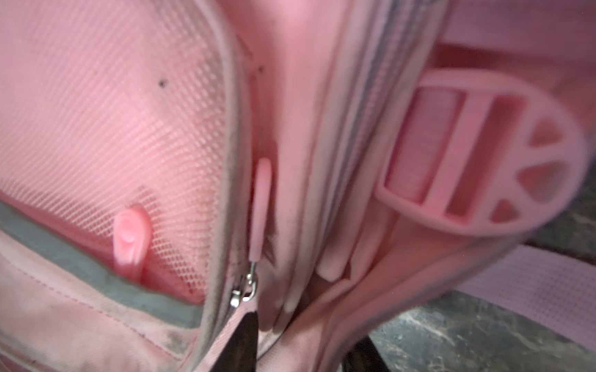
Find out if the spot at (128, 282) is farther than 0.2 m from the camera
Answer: No
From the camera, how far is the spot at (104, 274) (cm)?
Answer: About 7.7 cm
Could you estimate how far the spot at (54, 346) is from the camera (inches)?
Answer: About 3.6 in
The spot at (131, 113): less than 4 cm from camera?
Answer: No
